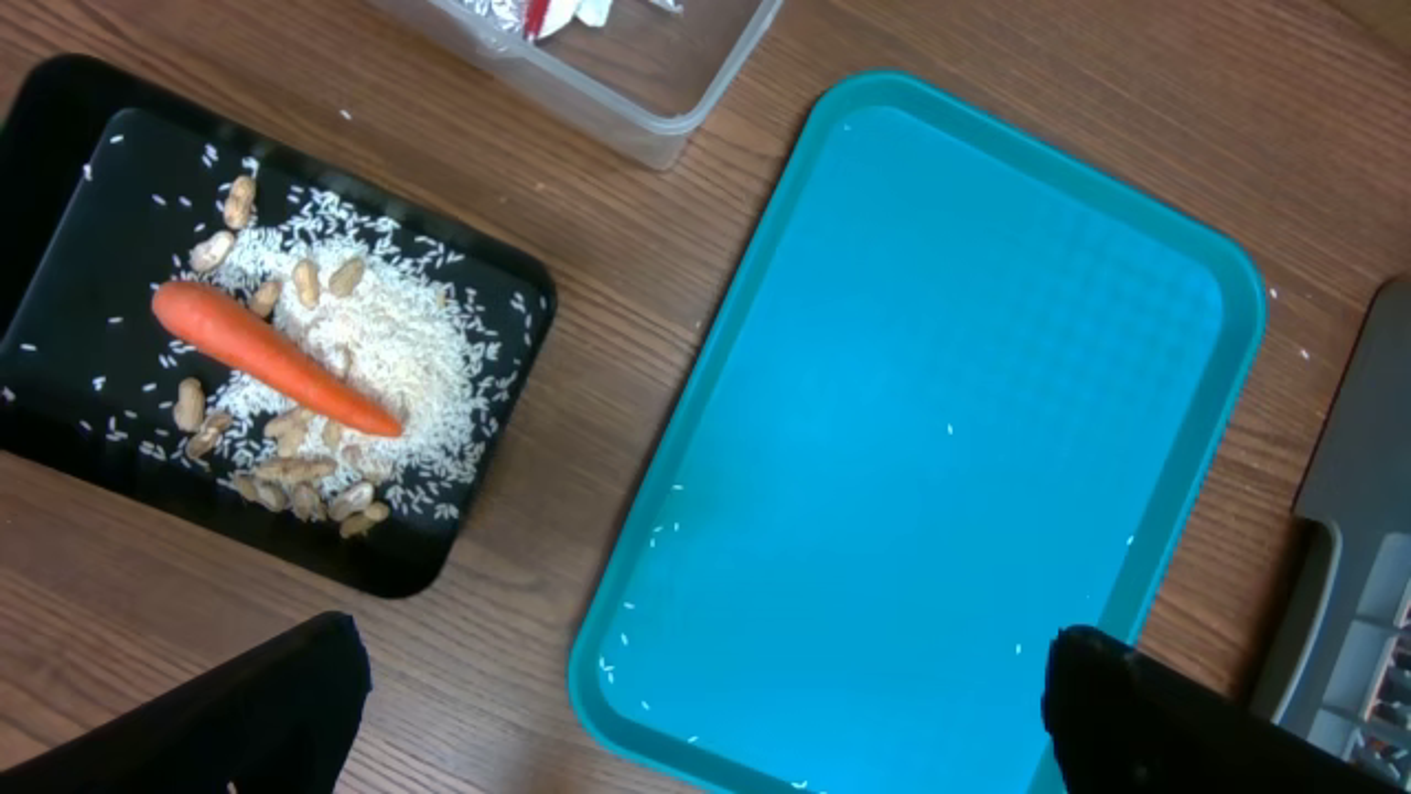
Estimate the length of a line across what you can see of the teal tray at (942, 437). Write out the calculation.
True span ≈ 30.4 cm
Edge pixels: (690, 382), (1154, 592)
Span in the image = √((1154 − 690)² + (592 − 382)²) = 509 px
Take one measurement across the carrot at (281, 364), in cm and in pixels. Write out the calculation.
True span ≈ 13.4 cm
Edge pixels: (158, 289), (396, 435)
Span in the image = √((396 − 158)² + (435 − 289)²) = 279 px
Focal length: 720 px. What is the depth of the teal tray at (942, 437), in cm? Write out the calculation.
Depth = focal length × true span / span in the image = 720 × 30.4 / 509 = 43.0 cm
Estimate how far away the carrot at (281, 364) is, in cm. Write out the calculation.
Depth = focal length × true span / span in the image = 720 × 13.4 / 279 = 34.6 cm
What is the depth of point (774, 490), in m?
0.412
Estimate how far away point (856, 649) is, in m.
0.417
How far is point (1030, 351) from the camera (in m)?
0.427
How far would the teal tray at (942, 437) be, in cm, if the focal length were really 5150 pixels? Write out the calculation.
Depth = focal length × true span / span in the image = 5150 × 30.4 / 509 = 307.6 cm
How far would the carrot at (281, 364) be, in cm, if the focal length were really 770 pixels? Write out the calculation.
Depth = focal length × true span / span in the image = 770 × 13.4 / 279 = 37.0 cm
